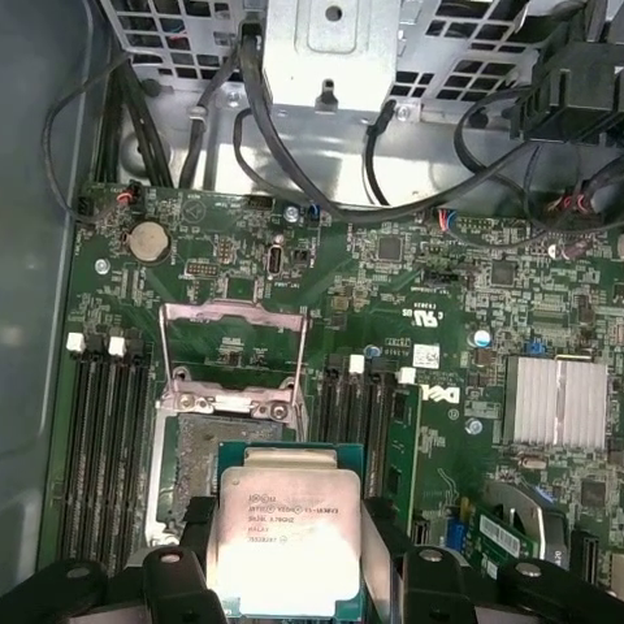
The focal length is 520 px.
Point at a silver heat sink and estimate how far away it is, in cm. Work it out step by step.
Location: (554, 401)
Opposite edges: (506, 400), (606, 406)
Span in the image = √((606 - 506)² + (406 - 400)²) = 100 px
Actual span ≈ 4.7 cm
Depth = focal length · actual span / span in the image = 520 · 4.7 / 100 = 24.4 cm
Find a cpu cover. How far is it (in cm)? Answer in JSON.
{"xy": [233, 315], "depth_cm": 26.2}
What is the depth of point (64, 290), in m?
0.262
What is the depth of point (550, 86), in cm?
19.1
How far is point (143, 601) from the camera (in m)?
0.101
